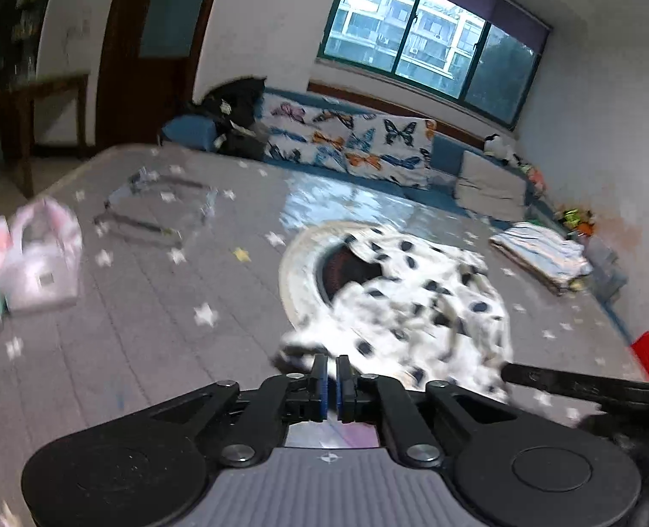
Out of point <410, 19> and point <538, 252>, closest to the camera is point <538, 252>.
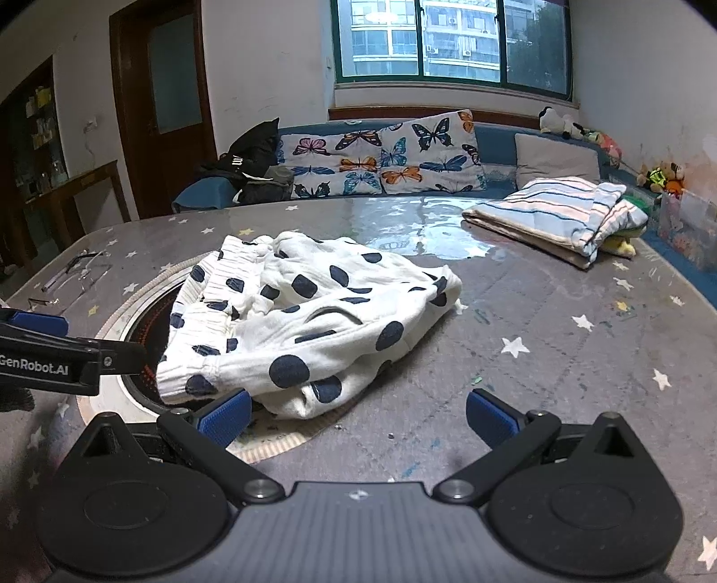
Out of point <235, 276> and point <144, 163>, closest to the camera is point <235, 276>.
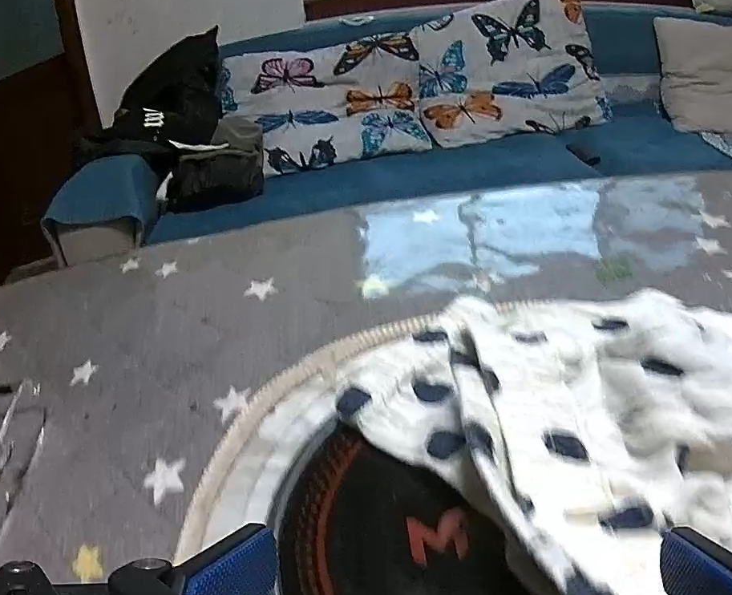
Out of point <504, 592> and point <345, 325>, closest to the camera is point <504, 592>.
